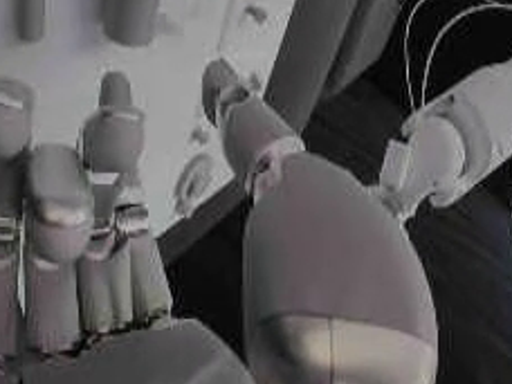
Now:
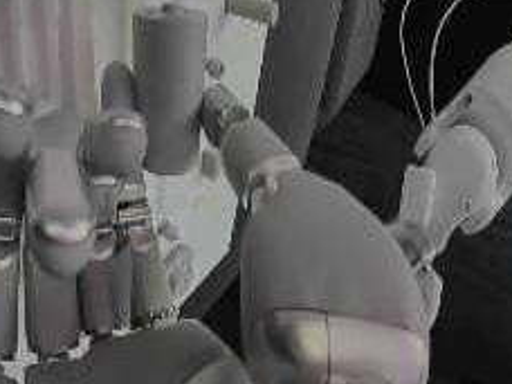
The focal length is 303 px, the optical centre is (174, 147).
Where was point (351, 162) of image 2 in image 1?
[347, 143]
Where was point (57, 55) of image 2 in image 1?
out of view
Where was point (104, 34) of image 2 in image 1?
out of view
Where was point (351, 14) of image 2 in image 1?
[368, 2]
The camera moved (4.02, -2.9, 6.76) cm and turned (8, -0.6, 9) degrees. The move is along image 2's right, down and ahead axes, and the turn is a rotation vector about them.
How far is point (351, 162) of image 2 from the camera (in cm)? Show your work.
In image 1: (347, 143)
Lens distortion: too large to triangulate
Estimated depth ~ 183.3 cm
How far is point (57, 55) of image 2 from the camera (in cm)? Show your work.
In image 1: out of view, so can't triangulate
Estimated depth ~ 14.0 cm
